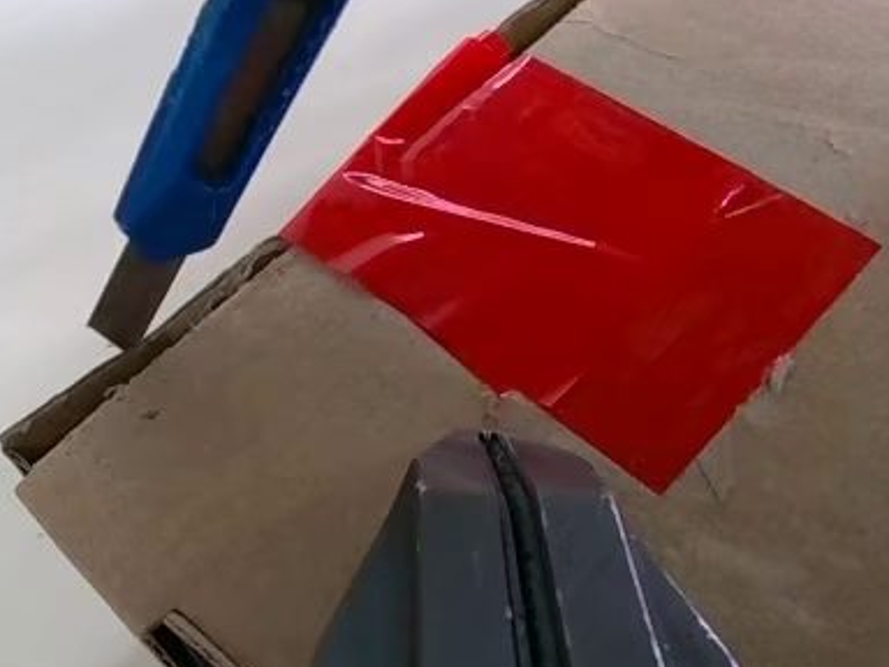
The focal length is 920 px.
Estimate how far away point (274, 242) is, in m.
0.12
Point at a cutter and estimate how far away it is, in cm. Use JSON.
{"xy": [239, 59], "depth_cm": 10.6}
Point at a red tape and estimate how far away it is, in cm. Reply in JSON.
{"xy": [589, 262], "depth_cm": 11.9}
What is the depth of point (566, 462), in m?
0.09
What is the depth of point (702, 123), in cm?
12.9
